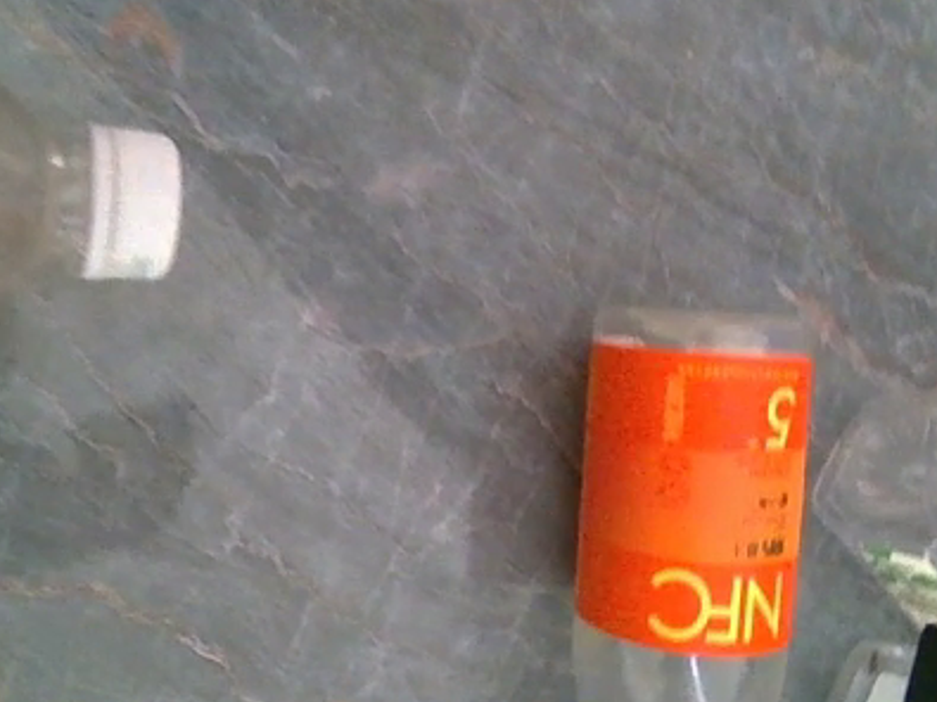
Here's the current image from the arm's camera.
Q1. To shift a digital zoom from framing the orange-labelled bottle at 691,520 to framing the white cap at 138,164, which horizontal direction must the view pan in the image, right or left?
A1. left

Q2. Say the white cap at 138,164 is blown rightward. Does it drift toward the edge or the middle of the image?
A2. the middle

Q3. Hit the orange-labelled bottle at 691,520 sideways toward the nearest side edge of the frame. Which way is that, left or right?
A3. right

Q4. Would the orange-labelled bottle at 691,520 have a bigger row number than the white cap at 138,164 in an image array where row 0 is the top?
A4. yes

